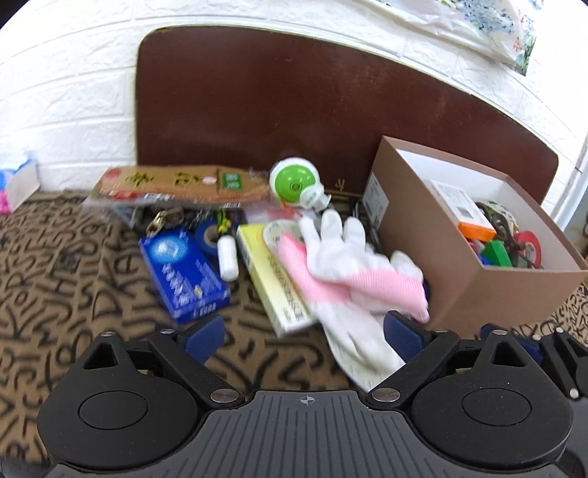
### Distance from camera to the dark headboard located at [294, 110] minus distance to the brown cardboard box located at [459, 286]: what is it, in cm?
approx. 13.9 cm

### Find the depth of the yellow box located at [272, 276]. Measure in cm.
approx. 25.3 cm

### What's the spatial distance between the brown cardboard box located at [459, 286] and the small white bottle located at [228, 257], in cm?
approx. 21.4 cm

